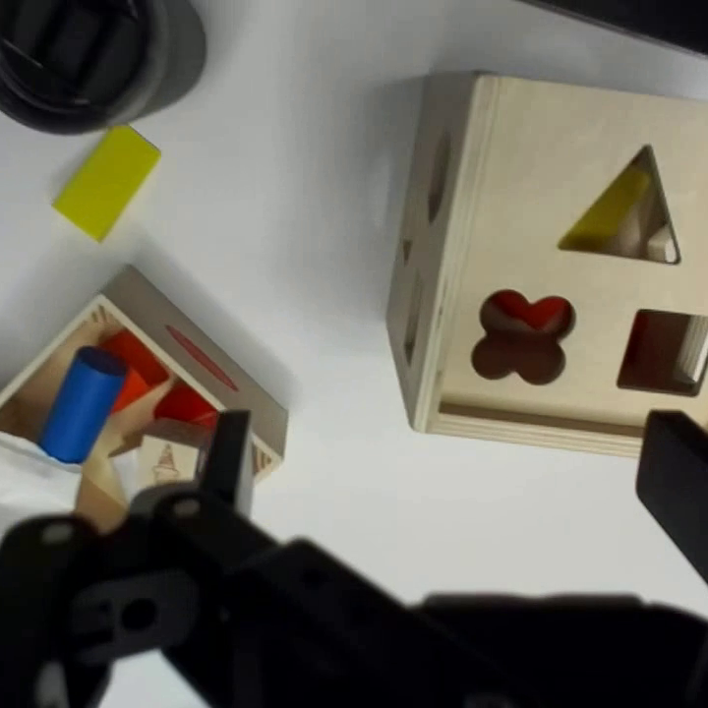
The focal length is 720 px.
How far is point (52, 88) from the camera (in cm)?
25.8
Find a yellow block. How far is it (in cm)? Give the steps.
Position in the image: (94, 198)
Endpoints: (76, 223), (142, 138)
Apparent size = √((142 − 76)² + (223 − 138)²) = 108 px
Actual size ≈ 5.9 cm
Depth = focal length × actual size / apparent size = 720 × 5.9 / 108 = 39.3 cm
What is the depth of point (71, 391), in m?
0.38
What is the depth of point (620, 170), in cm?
26.8
